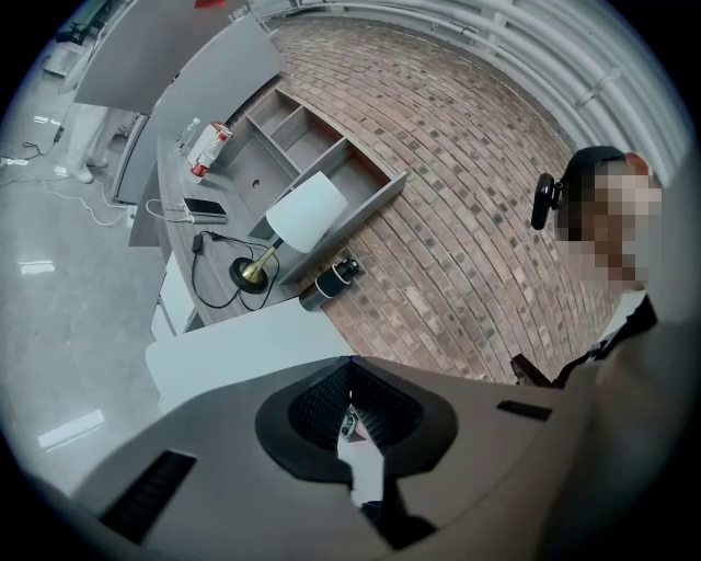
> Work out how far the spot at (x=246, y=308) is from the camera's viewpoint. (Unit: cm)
Estimated at 40.7 cm.
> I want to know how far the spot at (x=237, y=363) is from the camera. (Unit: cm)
27.6 cm from the camera.
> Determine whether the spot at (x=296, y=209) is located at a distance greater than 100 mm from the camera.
Yes.
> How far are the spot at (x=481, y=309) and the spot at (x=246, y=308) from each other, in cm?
Straight line: 81.3 cm.
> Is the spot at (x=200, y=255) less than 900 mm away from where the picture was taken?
Yes.
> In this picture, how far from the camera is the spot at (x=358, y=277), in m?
I'd estimate 0.660 m.
